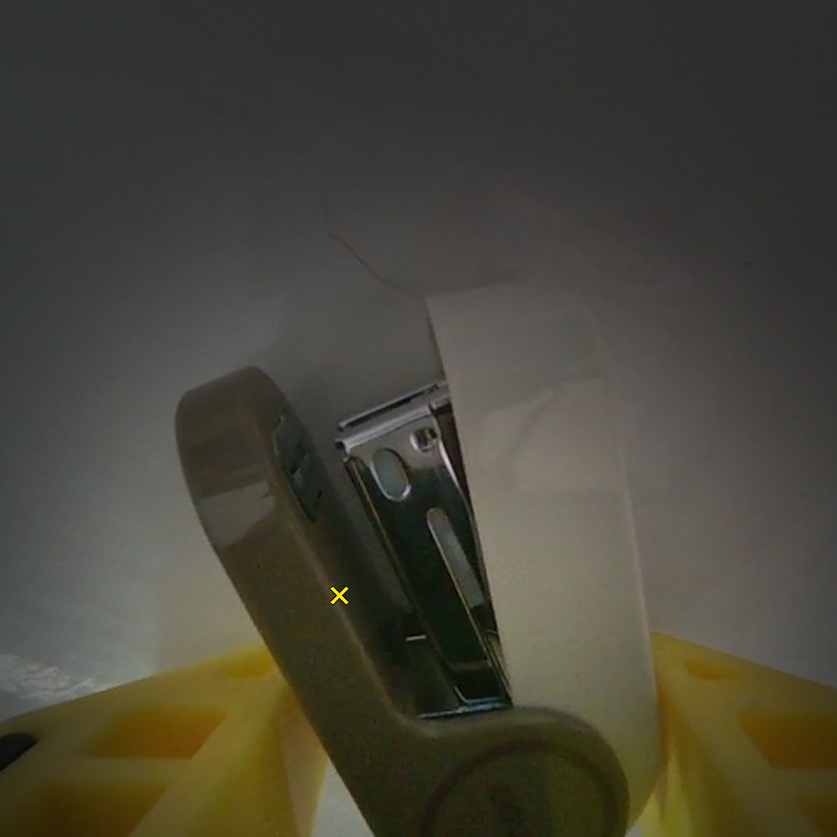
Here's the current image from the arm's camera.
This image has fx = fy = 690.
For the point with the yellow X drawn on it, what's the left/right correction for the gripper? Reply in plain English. That's 1.3 cm left.
